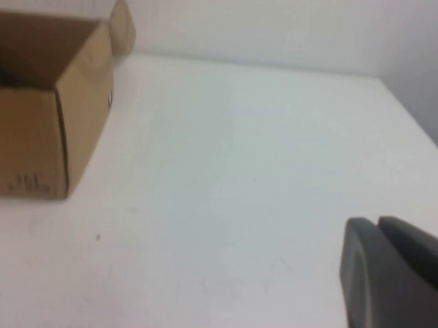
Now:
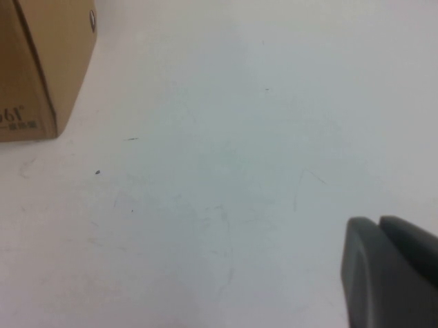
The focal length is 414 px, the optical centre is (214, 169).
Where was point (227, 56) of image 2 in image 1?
[222, 143]
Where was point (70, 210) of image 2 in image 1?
[70, 271]
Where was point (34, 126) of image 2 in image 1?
[48, 190]
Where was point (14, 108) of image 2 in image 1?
[34, 175]
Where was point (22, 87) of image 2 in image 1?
[46, 157]
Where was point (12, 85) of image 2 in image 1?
[38, 154]
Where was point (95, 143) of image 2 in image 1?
[99, 210]
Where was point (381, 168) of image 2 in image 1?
hidden
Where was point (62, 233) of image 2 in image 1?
[61, 292]
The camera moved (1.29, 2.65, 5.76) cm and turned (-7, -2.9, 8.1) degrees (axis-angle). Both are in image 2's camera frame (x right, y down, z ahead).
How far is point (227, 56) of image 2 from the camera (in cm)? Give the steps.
In image 1: (222, 143)
Lens distortion: small
With the camera's turn undone = (222, 143) rotated by (7, 2.9, -8.1) degrees = (236, 89)
Parallax in y = 89 - 56 = 33 px
Pixels from centre = 89 - 169 = -80 px
Depth = (focal length * move down - pixels from centre * move ahead) / parallax = (414 * 2.65 - (-80) * 5.76) / 33 = (1097.1 - (-460.8)) / 33 = 1557.9 / 33 = 47.2 cm
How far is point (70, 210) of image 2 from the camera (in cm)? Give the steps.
In image 1: (70, 271)
Lens distortion: small
With the camera's turn undone = (70, 271) rotated by (7, 2.9, -8.1) degrees = (108, 235)
Parallax in x = 108 - 70 = 38 px
Pixels from centre = 108 - 214 = -106 px
Depth = (focal length * move right - pixels from centre * move ahead) / parallax = (414 * 1.29 - (-106) * 5.76) / 38 = (534.06 - (-610.56)) / 38 = 1144.62 / 38 = 30.1 cm
